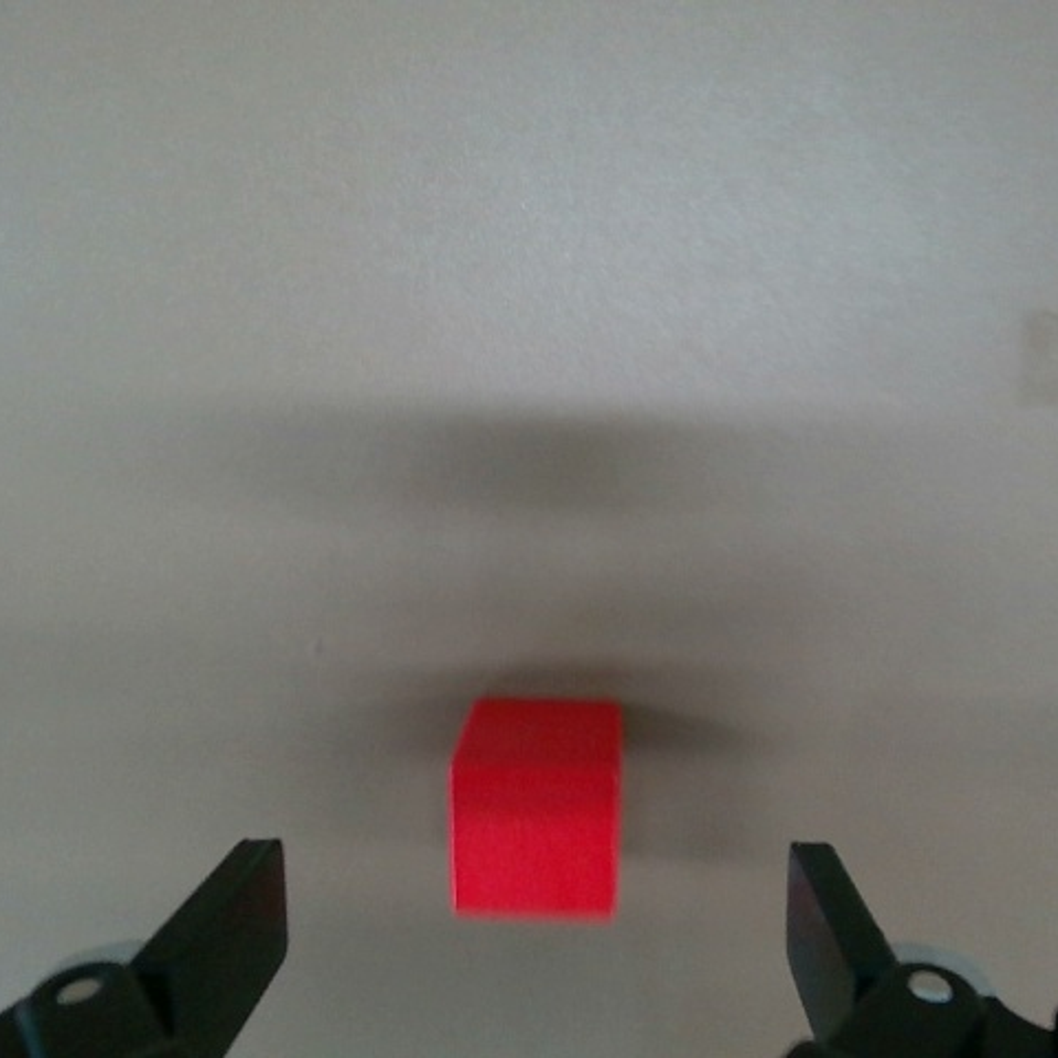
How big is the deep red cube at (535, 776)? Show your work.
True size ≈ 6.6 cm
Edge pixels: (535, 699), (535, 915)
Apparent size = 915 - 699 = 216 px
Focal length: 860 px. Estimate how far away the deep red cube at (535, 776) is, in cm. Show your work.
Distance = focal length · true size / apparent size = 860 · 6.6 / 216 = 26.3 cm
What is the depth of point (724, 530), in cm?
27.3
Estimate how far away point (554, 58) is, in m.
0.24
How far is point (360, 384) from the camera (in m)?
0.27
